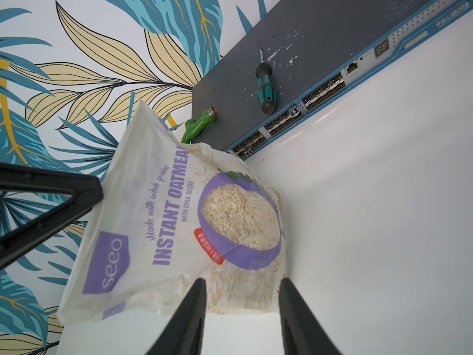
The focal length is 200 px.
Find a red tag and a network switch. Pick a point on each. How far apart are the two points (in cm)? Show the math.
Red tag: pixel (209, 247), depth ≈ 15.9 cm
Network switch: pixel (316, 40), depth ≈ 30.8 cm
Offset across the image ≈ 28.5 cm
Depth offset = 30.8 − 15.9 = 14.9 cm
Distance = √(offset across the image² + depth offset²) = √(28.5² + 14.9²) = 32.2 cm
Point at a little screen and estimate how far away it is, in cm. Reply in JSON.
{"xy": [381, 48], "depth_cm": 25.1}
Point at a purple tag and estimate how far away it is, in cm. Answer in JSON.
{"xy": [106, 264], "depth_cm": 11.8}
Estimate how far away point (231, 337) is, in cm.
25.3
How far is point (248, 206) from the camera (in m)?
0.187
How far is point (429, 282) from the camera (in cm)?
16.6
